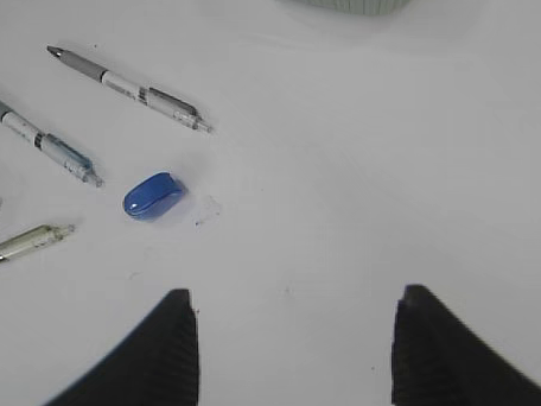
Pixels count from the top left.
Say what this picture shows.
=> It shows a few pens and a small blue object lying on a white surface, with a ribbed greyish object partly visible at the top and dark gripper fingers at the bottom.
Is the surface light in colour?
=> Yes, the surface is white or very light grey.
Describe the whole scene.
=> A white surface with a few dark specks and smudges holds three pen-like items on the left, two of them fully or mostly in view, and a small rounded blue object near them. Part of a ribbed greyish object shows at the top edge, and the two dark fingers of the gripper reach in from the bottom. The right side of the surface is mostly empty.
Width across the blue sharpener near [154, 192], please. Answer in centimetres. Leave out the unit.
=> 4.3
